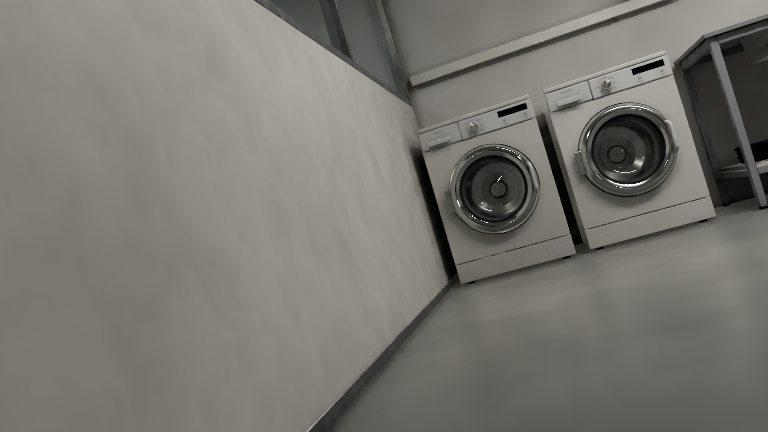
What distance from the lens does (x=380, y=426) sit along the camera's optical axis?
51.95 inches

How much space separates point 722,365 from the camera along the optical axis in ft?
3.605

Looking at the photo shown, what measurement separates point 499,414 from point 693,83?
3102mm

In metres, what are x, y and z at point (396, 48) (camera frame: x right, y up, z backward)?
(0.078, 1.040, -4.020)

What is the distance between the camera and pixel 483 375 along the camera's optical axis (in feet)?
4.869

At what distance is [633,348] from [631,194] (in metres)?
1.952

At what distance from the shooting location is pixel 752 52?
322.8 cm

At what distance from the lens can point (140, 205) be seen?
987 mm

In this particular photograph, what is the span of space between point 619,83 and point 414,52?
1.323m

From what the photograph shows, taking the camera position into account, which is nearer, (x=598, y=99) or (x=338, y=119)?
(x=338, y=119)

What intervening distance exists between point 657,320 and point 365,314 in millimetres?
796

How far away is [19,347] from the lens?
70.0 cm

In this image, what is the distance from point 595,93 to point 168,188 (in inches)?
102.22

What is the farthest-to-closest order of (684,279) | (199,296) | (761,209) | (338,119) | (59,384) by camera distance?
(761,209), (338,119), (684,279), (199,296), (59,384)

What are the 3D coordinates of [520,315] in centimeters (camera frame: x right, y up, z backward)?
(44.1, -32.2, -209.3)

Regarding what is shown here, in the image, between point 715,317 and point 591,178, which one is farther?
point 591,178

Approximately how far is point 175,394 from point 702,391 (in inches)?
31.58

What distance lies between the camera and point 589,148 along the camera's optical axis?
3.168 meters

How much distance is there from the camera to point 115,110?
3.263ft

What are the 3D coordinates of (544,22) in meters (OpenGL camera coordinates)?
(0.945, 1.140, -3.812)

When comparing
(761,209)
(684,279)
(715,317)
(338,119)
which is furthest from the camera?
(761,209)

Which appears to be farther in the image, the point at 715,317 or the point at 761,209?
the point at 761,209

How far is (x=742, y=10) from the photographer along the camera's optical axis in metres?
3.570
